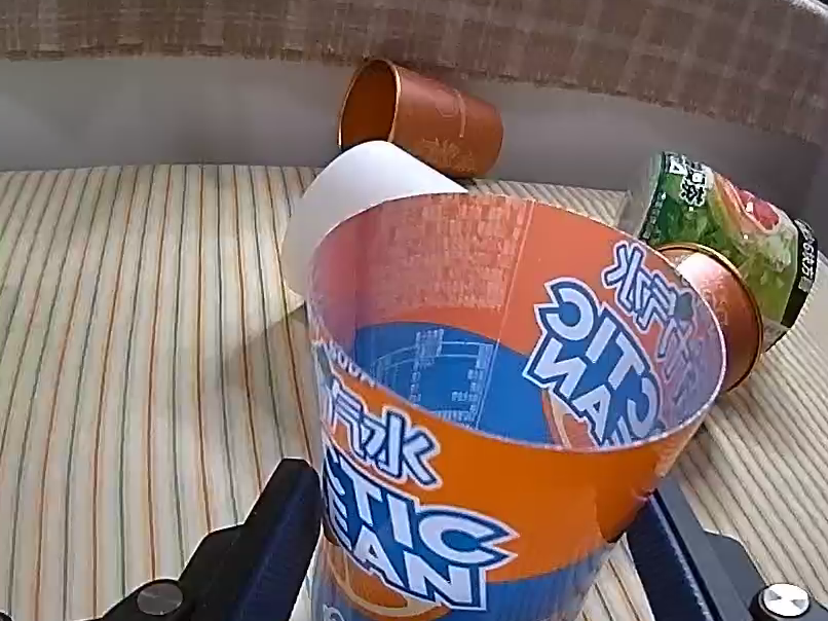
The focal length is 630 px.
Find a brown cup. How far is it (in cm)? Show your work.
Location: (454, 131)
Opposite edges: (345, 100), (501, 139)
Apparent size = sqrt((501 - 345)^2 + (139 - 100)^2) = 161 px
Physical size ≈ 10.0 cm
Distance = focal length * physical size / apparent size = 630 * 10.0 / 161 = 39.1 cm
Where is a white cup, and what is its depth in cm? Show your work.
Location: (374, 173)
Opposite edges: (282, 250), (420, 161)
Apparent size = sqrt((420 - 282)^2 + (250 - 161)^2) = 164 px
Physical size ≈ 6.2 cm
Distance = focal length * physical size / apparent size = 630 * 6.2 / 164 = 23.8 cm
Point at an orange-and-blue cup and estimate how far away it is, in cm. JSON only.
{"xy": [517, 367], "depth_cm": 12.9}
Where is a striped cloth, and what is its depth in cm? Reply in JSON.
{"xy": [43, 488], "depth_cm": 16.1}
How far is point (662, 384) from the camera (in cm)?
11.1
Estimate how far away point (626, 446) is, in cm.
7.8
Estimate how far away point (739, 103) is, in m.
0.483
